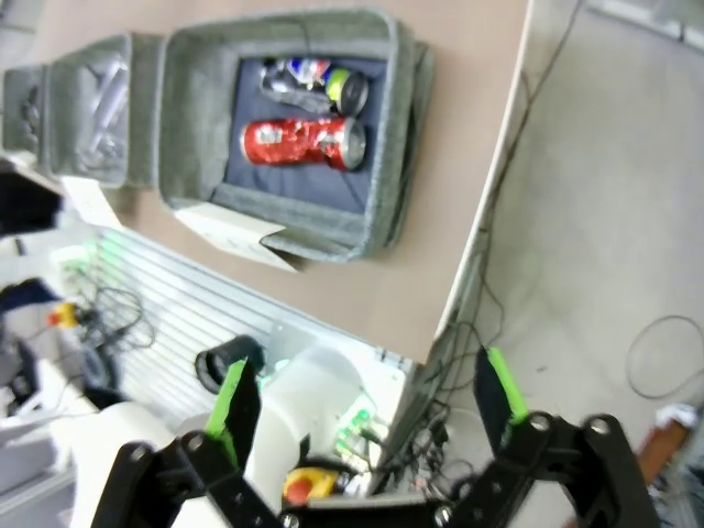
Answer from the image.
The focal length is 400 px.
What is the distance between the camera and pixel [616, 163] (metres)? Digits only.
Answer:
0.985
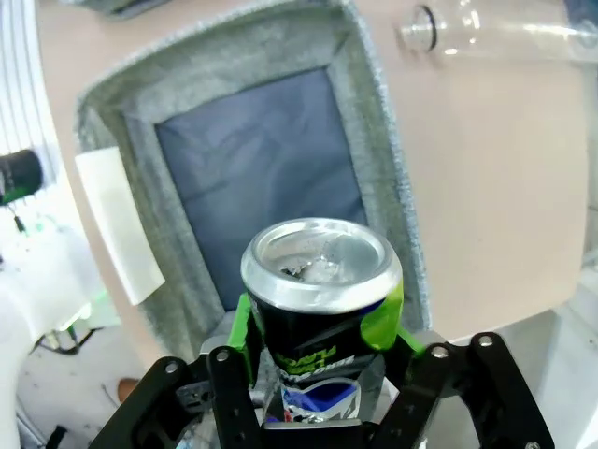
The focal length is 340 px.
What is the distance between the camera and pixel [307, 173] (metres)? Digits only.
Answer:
0.302
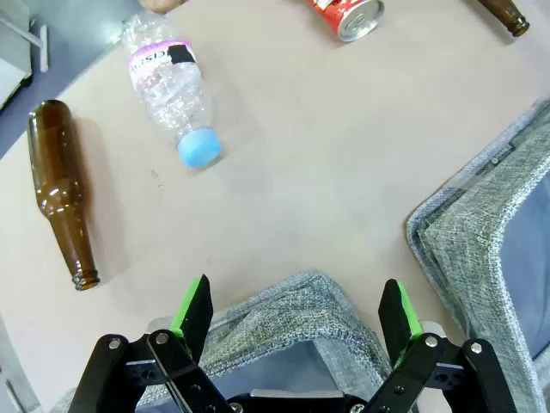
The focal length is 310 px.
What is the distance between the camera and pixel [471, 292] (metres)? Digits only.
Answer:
0.133
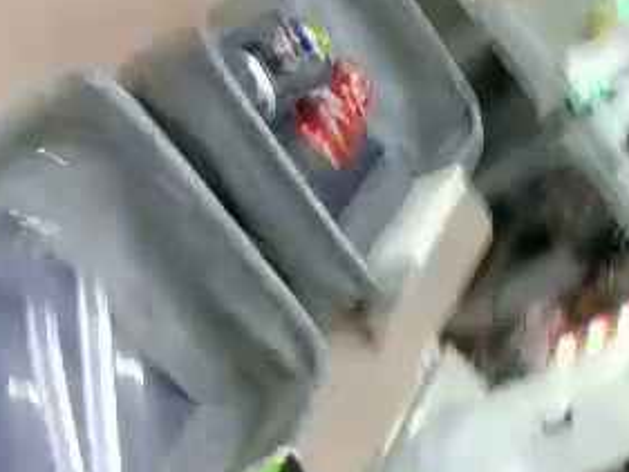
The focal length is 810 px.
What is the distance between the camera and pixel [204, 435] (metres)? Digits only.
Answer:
0.478
